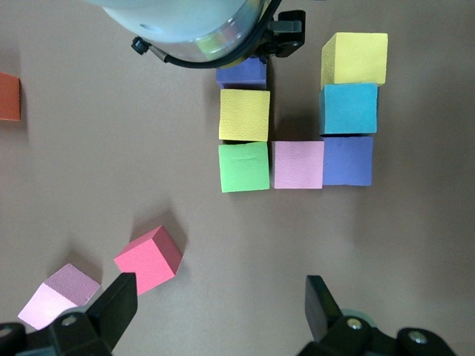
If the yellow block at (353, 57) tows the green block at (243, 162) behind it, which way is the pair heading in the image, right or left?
Right
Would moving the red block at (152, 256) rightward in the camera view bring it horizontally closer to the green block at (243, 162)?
Yes
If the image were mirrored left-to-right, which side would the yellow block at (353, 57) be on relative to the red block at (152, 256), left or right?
Left
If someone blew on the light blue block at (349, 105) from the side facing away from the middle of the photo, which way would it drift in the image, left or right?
Left
